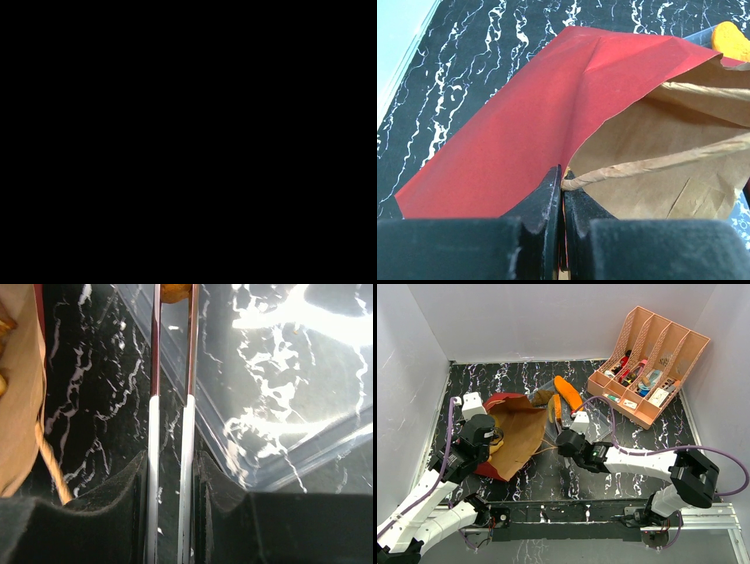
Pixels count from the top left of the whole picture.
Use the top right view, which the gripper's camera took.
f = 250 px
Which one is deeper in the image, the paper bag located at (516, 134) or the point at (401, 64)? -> The point at (401, 64).
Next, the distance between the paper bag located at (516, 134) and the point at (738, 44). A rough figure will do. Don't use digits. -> Four hundred sixty-three millimetres.
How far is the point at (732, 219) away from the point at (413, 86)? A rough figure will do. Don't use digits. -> Five hundred fifty-nine millimetres.
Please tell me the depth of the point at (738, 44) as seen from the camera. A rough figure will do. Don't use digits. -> Four hundred thirty-eight millimetres.
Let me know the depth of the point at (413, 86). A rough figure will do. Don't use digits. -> Four hundred twenty-seven millimetres.
